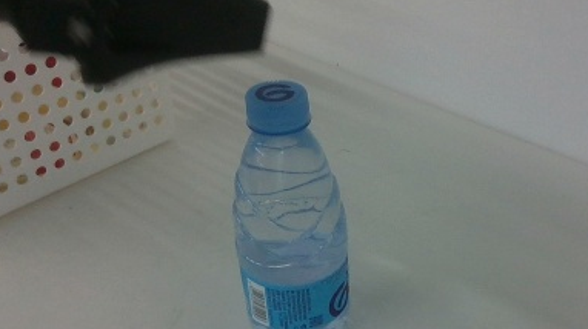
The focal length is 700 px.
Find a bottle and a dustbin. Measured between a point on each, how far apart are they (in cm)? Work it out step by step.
Bottle: pixel (291, 239), depth: about 37.7 cm
Dustbin: pixel (11, 132), depth: about 51.4 cm
Offset across the image: about 23.5 cm
Depth offset = 51.4 - 37.7 = 13.7 cm
Total distance = sqrt(offset across the image^2 + depth offset^2) = sqrt(23.5^2 + 13.7^2) = 27.2 cm
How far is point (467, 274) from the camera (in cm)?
50.0
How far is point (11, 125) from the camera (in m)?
0.51
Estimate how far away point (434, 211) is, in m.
0.56
